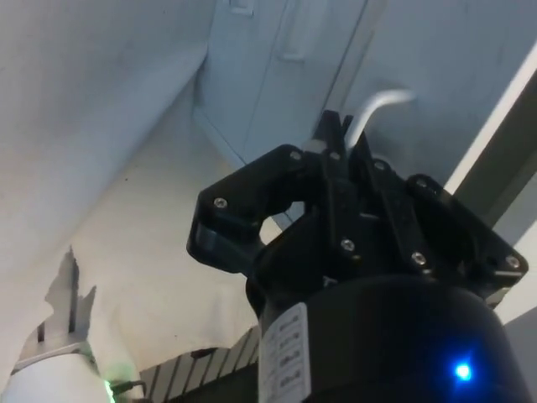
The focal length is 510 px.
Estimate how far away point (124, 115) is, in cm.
49.3
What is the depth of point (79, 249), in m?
0.590
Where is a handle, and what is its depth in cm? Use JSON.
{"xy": [304, 14], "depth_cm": 36.7}
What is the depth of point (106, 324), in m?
0.693
